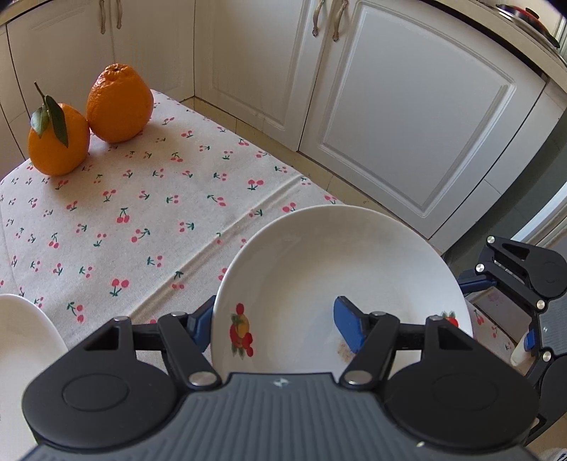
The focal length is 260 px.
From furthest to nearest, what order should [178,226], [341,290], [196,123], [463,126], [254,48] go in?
1. [254,48]
2. [463,126]
3. [196,123]
4. [178,226]
5. [341,290]

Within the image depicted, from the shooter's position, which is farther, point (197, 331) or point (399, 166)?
point (399, 166)

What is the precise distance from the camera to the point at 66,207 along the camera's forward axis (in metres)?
0.196

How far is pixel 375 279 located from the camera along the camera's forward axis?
0.180 meters

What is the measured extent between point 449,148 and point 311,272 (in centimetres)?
68.1

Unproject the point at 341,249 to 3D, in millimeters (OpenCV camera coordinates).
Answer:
(42, 7, 178)

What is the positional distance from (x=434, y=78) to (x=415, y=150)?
234mm

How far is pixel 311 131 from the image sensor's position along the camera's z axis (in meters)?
0.884

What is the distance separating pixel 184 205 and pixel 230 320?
129 millimetres

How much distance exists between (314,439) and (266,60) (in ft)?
3.240

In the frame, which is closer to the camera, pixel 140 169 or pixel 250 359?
pixel 250 359

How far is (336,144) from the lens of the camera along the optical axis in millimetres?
853

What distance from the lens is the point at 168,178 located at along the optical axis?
234 millimetres

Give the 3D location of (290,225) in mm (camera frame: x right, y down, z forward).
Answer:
(6, -8, 162)

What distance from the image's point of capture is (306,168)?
1.016m

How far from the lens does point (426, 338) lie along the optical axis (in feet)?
0.254

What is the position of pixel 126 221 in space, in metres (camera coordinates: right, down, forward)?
(-0.133, -0.014, 0.201)

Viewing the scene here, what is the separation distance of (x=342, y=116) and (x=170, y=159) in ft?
2.214

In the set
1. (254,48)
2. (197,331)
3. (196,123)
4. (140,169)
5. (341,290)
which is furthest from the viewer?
(254,48)

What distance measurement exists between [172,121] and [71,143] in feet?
0.433

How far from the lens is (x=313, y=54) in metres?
0.658

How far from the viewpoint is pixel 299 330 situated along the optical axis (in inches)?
6.06

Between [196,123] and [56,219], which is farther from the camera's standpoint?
[196,123]
